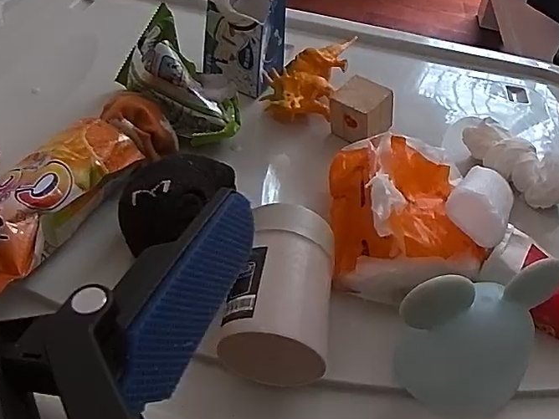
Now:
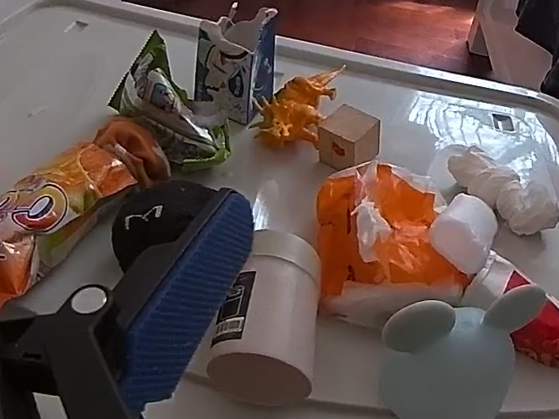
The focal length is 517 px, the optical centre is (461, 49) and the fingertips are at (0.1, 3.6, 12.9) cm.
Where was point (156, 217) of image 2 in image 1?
[164, 192]
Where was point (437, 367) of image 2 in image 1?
[454, 344]
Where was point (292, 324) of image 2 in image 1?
[304, 300]
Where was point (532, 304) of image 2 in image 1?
[552, 278]
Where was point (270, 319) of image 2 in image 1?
[282, 296]
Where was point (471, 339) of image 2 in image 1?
[490, 315]
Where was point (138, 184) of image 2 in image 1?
[145, 159]
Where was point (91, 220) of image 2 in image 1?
[97, 197]
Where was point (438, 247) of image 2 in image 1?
[454, 220]
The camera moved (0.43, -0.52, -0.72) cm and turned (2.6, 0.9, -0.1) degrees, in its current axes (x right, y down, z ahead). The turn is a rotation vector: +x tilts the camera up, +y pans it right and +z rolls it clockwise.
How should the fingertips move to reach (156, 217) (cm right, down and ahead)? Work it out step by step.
In image 1: (164, 192)
Lens distortion: too large to triangulate
Depth by eye ≈ 20.3 cm
Right of the camera ≈ -14.3 cm
Down from the camera ≈ 7.9 cm
Offset = (right, down, depth) - fingertips = (-14.3, 7.9, 20.3) - (0.1, 3.6, 12.9) = (-14.4, 4.3, 7.4) cm
Between the fingers? no
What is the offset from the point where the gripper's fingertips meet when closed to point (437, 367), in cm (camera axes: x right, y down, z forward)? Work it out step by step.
In image 1: (454, 344)
Lens distortion: too large to triangulate
Depth by eye ≈ 18.9 cm
Right of the camera ≈ -1.0 cm
Down from the camera ≈ 13.5 cm
Offset = (right, down, depth) - fingertips = (-1.0, 13.5, 18.9) - (0.1, 3.6, 12.9) = (-1.1, 9.9, 6.0) cm
Between the fingers? no
